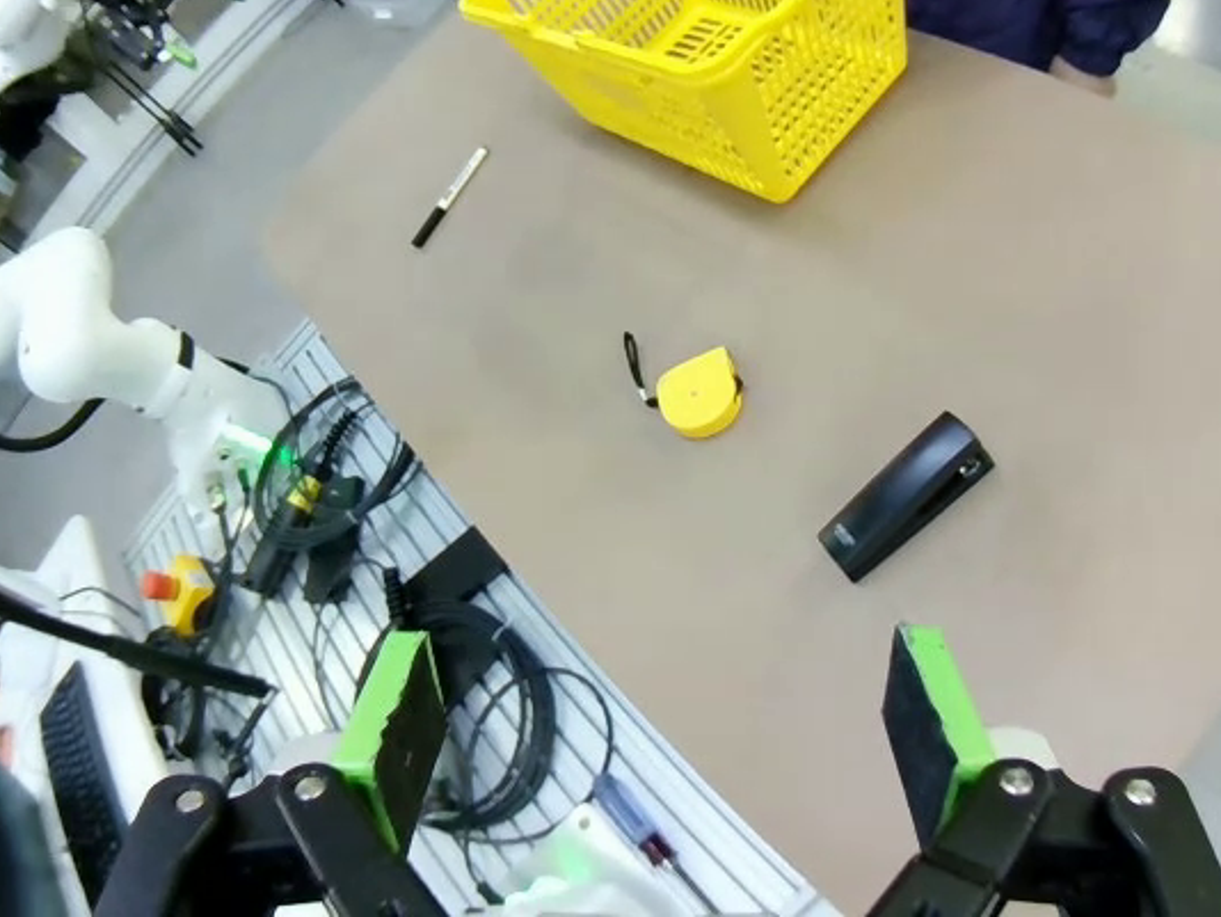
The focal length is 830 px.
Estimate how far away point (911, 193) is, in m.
0.624
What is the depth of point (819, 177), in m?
0.672
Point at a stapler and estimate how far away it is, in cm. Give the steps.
Pixel: (943, 460)
Edge pixels: (833, 559), (973, 435)
Size in pixels = sqrt((973 - 833)**2 + (559 - 435)**2) = 187 px
True size ~ 11.2 cm
Distance = focal length * true size / size in pixels = 830 * 11.2 / 187 = 49.7 cm
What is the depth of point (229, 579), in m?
0.934
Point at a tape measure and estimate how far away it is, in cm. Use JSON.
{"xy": [700, 392], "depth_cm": 59.3}
